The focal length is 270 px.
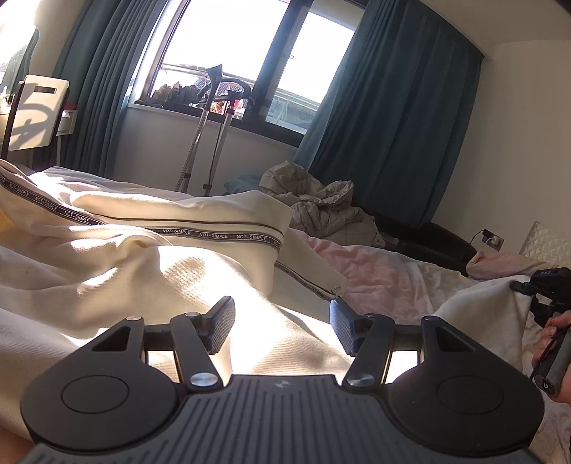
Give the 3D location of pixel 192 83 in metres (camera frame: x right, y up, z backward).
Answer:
(-0.632, 1.107, -1.602)

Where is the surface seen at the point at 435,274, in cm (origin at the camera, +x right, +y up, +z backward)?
(52.4, -12.4, -79.3)

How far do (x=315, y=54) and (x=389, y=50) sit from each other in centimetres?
53.7

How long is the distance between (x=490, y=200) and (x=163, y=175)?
221.4cm

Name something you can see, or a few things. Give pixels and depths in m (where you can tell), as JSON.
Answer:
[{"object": "metal stand", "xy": [222, 139], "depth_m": 1.253}, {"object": "crumpled grey quilted cover", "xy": [321, 203], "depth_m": 1.302}, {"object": "chair", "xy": [35, 110]}, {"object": "cream garment", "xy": [142, 271], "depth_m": 0.241}, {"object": "pillow", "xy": [546, 242]}]

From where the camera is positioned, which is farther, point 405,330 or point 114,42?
point 114,42

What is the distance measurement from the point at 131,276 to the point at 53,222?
153 mm

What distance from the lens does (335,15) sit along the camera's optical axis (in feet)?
4.726

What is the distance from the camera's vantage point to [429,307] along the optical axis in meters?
0.589

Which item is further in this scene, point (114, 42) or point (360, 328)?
point (114, 42)

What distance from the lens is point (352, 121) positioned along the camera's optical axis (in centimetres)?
155.7

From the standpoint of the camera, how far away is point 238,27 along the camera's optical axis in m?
1.450

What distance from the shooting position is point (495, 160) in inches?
54.24

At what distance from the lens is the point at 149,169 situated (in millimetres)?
1559

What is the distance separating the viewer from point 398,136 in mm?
1652

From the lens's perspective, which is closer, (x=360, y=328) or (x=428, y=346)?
(x=428, y=346)

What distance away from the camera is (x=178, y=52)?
1.480 metres

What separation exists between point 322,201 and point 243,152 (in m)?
0.659
